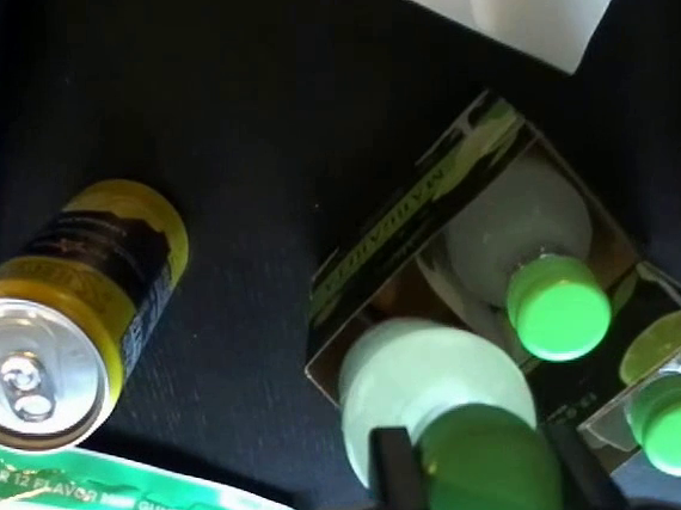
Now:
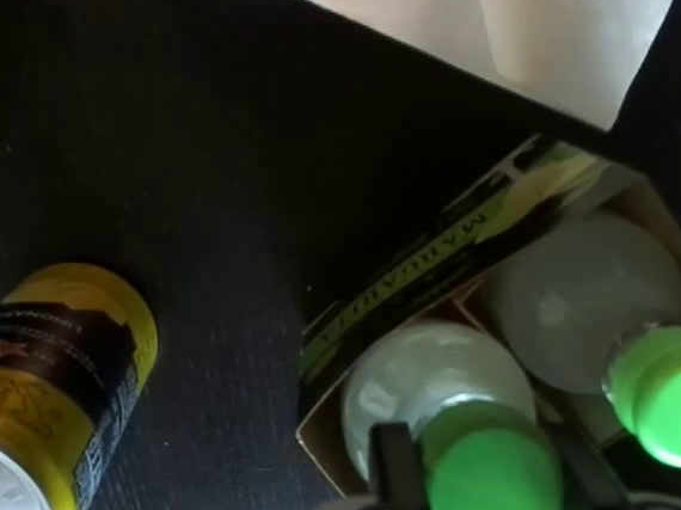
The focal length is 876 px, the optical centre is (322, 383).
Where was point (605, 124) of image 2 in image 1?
[569, 69]
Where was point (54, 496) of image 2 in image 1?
[106, 357]
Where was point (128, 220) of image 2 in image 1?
[165, 144]
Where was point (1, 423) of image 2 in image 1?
[68, 299]
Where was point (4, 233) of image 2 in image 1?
[62, 153]
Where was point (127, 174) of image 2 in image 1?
[164, 105]
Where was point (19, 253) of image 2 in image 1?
[75, 170]
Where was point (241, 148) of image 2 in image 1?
[261, 84]
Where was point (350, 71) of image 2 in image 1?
[353, 18]
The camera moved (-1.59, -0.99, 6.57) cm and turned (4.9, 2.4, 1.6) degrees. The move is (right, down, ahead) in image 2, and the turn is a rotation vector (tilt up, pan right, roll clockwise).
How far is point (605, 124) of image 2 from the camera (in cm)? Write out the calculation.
Match in image 1: (569, 69)
Lens distortion: small
Without the rotation = (569, 69) rotated by (-4.9, -2.4, -1.6) degrees = (516, 148)
Disparity in x = 516 - 605 = -89 px
Pixels from centre = 516 - 322 = 194 px
Depth = (focal length * move right - pixels from centre * move ahead) / disparity = (876 * (-1.59) - 194 * 6.57) / (-89) = (-1392.84 - 1274.58) / (-89) = -2667.42 / (-89) = 30.0 cm
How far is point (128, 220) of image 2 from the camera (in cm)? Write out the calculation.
Match in image 1: (165, 144)
Lens distortion: small
Without the rotation = (165, 144) rotated by (-4.9, -2.4, -1.6) degrees = (125, 226)
Disparity in y = 226 - 220 = 6 px, too small to triangulate
Depth by eye ≈ 32.4 cm
